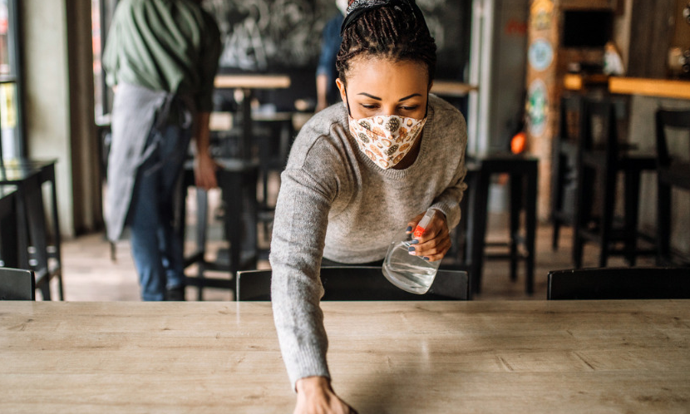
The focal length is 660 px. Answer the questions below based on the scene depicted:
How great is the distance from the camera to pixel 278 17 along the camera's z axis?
806 cm

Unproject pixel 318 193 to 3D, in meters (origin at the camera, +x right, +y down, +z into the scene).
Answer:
(-0.04, -0.02, 1.00)

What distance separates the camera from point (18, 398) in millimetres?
853

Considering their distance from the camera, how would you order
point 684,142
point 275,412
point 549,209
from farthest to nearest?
1. point 549,209
2. point 684,142
3. point 275,412

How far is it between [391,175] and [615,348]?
1.48 feet

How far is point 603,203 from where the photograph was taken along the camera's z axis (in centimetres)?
365

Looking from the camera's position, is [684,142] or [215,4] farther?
[215,4]

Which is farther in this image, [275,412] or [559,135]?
[559,135]

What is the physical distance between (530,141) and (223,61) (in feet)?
13.5

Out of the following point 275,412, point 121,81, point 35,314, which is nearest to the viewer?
point 275,412

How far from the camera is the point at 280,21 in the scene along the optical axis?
8.07 m

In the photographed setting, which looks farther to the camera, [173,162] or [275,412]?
[173,162]

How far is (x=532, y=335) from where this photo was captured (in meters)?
1.11

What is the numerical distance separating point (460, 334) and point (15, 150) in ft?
12.9

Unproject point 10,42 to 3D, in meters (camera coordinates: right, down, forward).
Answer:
(-2.12, -1.04, 4.12)

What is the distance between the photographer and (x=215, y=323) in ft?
3.67

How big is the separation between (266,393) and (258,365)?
9cm

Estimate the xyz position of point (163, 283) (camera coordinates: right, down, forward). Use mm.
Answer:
(-779, 326, 2826)

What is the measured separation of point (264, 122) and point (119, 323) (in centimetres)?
408

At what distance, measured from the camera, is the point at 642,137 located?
4412 mm

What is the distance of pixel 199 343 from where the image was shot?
3.40 ft

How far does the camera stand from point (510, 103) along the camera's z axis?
7.72 m

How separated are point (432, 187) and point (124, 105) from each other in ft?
6.12
